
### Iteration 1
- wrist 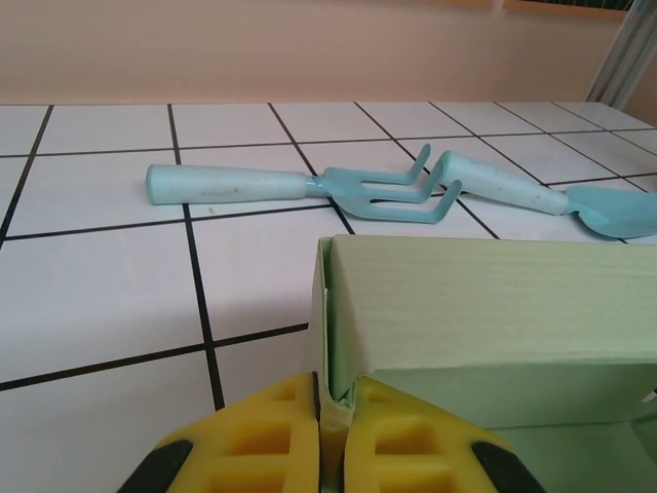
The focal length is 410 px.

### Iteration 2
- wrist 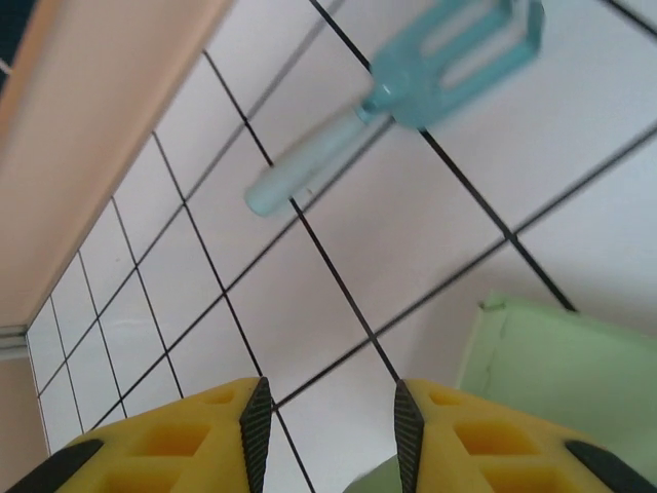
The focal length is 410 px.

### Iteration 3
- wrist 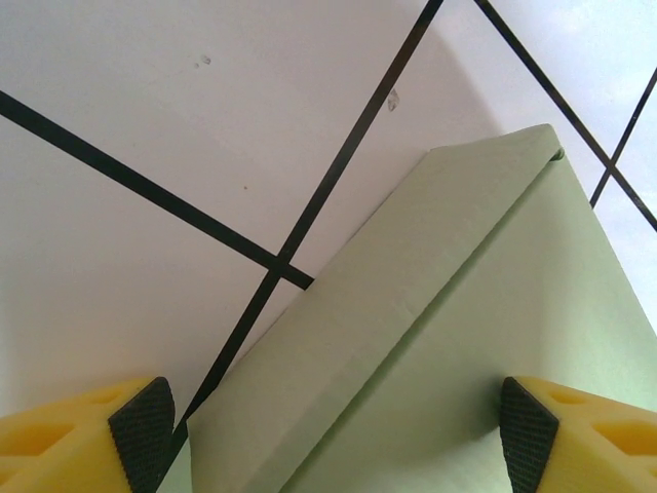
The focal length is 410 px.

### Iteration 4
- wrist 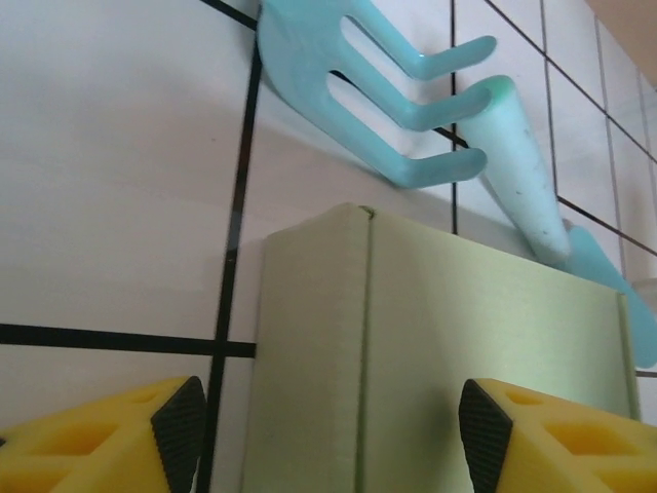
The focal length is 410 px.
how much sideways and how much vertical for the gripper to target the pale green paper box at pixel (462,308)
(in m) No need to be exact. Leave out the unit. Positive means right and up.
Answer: 0.03, 0.01
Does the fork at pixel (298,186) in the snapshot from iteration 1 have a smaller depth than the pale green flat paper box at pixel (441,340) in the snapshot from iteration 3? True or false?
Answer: False
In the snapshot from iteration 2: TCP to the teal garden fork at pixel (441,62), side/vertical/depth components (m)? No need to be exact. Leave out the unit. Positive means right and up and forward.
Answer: 0.06, 0.07, 0.18
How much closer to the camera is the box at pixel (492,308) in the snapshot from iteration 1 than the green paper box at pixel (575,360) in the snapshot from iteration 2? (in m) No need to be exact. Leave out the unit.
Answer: 0.10
